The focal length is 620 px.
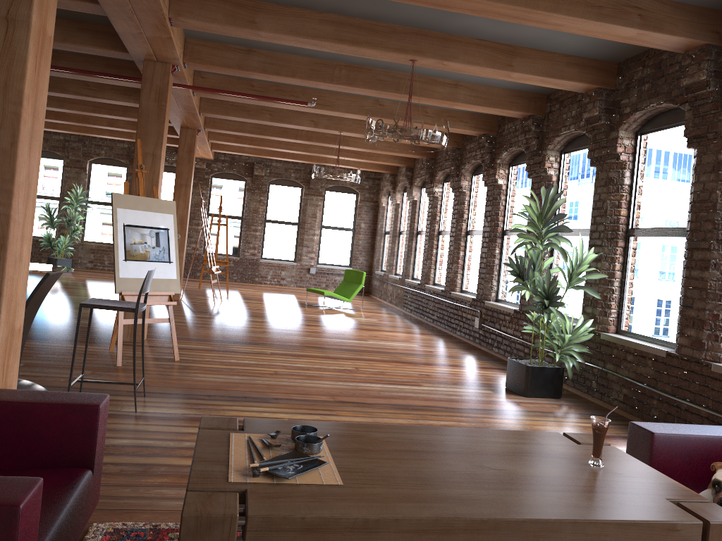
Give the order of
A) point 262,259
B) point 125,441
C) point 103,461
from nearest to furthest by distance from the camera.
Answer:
point 103,461, point 125,441, point 262,259

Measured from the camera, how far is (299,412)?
4.72 m

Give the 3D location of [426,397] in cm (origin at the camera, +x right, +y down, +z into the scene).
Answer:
(59, 141, 562)

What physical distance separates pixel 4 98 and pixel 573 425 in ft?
15.2

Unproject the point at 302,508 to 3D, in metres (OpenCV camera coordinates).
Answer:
(-0.17, 0.75, 1.75)

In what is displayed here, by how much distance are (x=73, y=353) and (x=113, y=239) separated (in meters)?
1.76

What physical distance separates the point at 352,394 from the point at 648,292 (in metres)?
2.89

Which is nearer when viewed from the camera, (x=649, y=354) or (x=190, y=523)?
(x=190, y=523)

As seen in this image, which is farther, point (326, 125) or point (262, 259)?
point (262, 259)

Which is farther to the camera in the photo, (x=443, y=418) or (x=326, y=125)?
(x=326, y=125)

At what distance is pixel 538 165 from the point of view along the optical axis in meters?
7.75

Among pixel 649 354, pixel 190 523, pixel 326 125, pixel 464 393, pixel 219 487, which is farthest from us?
pixel 326 125

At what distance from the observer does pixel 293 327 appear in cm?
918

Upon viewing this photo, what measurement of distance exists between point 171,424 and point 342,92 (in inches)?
223

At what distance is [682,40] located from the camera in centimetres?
480

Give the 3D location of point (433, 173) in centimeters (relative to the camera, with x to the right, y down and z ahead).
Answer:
(140, -131, 1197)

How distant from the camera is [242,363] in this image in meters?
6.31

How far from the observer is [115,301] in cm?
460

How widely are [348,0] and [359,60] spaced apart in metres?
1.70

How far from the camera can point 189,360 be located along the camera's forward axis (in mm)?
6187

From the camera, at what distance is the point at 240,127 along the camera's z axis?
11310mm

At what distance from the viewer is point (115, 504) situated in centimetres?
288

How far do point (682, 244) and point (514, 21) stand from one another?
2.43 m
